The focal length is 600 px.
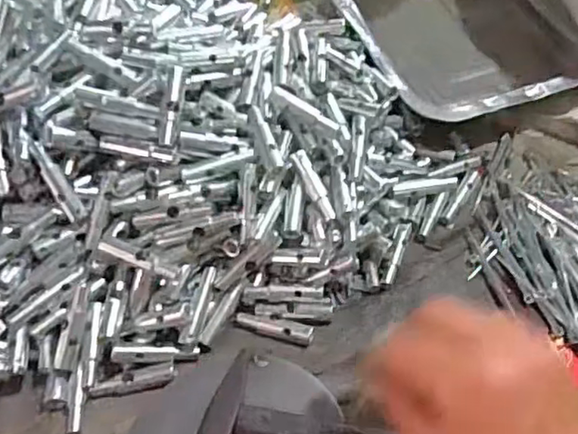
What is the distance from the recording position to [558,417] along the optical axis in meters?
0.246

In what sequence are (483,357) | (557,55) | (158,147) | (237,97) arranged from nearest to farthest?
1. (483,357)
2. (158,147)
3. (237,97)
4. (557,55)

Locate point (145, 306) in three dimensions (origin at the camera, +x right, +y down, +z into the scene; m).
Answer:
(-0.088, 0.057, 0.391)

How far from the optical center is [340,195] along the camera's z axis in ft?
1.288

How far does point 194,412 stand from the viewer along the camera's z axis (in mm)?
348

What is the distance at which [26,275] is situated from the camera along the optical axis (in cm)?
38.8

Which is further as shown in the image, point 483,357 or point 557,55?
point 557,55

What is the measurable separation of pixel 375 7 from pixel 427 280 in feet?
0.978

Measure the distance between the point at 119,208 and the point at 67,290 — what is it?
59 millimetres

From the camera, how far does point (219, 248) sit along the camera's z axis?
0.396 m

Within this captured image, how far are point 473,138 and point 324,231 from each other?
0.550ft

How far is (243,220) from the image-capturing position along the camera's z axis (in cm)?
38.7

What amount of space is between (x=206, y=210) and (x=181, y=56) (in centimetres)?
10.5

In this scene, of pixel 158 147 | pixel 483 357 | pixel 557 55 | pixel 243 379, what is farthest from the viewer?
pixel 557 55

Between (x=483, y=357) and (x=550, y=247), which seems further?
(x=550, y=247)

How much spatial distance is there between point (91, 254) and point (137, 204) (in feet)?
0.133

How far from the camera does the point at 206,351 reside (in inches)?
15.27

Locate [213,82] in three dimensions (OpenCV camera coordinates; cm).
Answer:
(-4.7, -8.8, 42.0)

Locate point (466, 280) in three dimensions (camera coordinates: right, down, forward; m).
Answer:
(0.125, 0.045, 0.404)

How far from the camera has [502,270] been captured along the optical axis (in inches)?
15.83

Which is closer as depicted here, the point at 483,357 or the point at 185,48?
the point at 483,357

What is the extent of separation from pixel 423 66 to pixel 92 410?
0.384m

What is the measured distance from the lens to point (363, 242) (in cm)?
39.0
